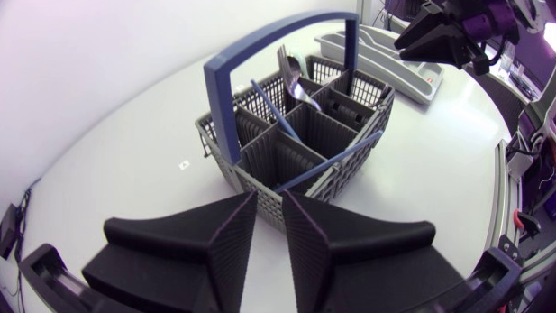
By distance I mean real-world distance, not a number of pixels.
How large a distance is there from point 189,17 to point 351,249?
0.699 meters

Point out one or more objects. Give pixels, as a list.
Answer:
- basket (296,131)

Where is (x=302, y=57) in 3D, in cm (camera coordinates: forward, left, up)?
(28.5, -3.8, 15.1)

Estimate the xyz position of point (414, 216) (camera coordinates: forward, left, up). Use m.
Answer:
(0.241, -0.198, -0.091)

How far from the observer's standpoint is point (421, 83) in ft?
1.335

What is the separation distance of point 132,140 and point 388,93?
1.629 ft

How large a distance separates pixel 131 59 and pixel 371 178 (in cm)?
66.3

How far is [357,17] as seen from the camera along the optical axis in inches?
7.71

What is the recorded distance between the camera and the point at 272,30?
0.125 m

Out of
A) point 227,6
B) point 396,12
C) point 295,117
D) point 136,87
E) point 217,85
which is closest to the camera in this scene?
point 217,85

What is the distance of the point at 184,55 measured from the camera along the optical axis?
556 millimetres

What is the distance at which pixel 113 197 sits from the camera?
0.285m

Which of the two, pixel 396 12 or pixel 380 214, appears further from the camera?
pixel 396 12

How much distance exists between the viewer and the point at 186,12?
18.36 inches

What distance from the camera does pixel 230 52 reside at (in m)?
0.116

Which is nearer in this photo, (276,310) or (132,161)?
(276,310)

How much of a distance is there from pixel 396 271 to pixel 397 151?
1.098ft

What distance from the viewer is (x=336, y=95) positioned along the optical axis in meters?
0.249
